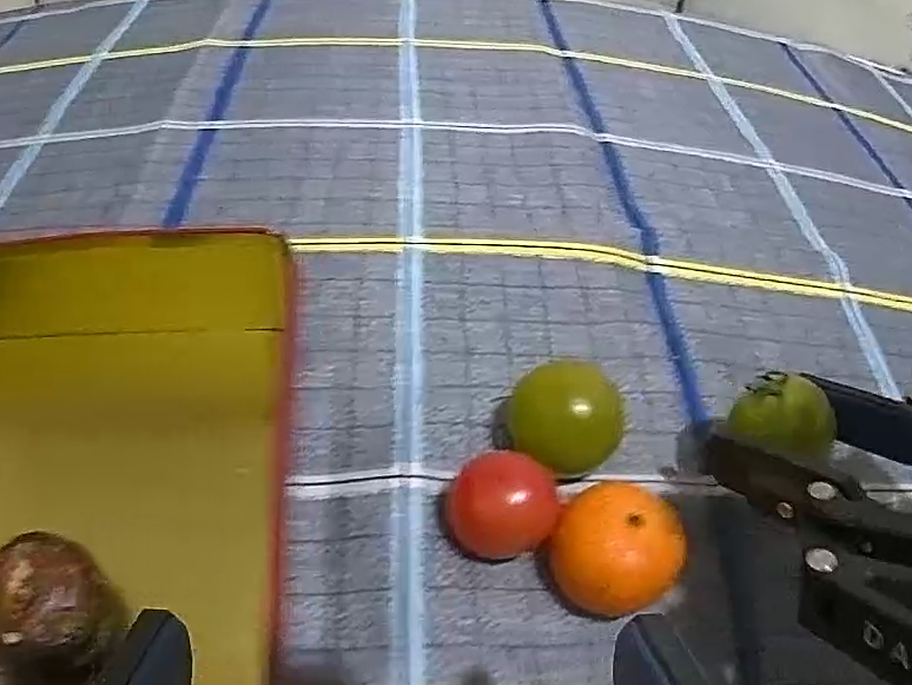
measured depth of the red tomato at [503, 501] ... 194 mm
width across the red tomato at [503, 501] ... 32 mm
the orange at [615, 554] camera depth ... 182 mm
